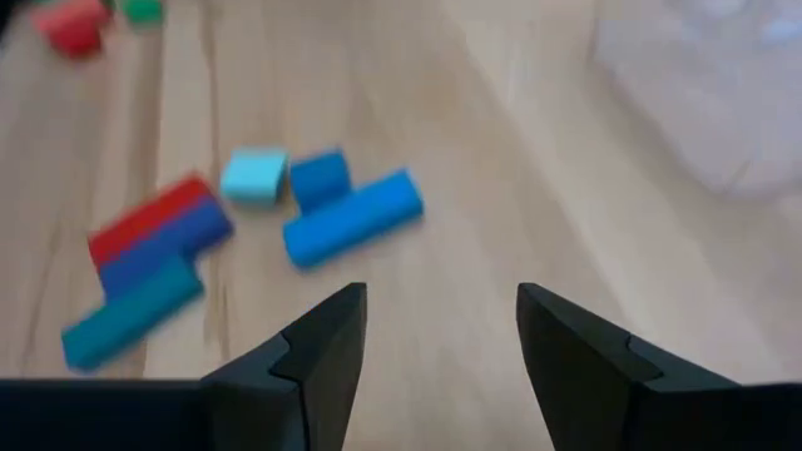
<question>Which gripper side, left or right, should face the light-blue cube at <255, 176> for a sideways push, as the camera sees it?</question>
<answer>left</answer>
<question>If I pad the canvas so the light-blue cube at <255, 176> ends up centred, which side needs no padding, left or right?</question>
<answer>right</answer>
